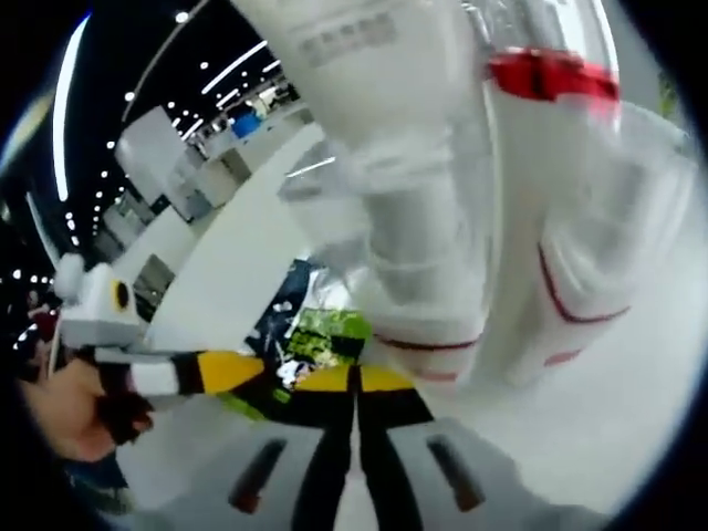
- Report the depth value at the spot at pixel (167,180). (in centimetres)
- Around 287.3 cm
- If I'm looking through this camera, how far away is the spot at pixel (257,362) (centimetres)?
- Around 13.0 cm
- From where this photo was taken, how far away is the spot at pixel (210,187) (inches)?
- Around 112.3 in
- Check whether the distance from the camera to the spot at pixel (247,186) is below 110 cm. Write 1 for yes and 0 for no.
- 1
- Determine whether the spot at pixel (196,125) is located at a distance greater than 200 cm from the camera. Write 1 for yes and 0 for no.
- 1
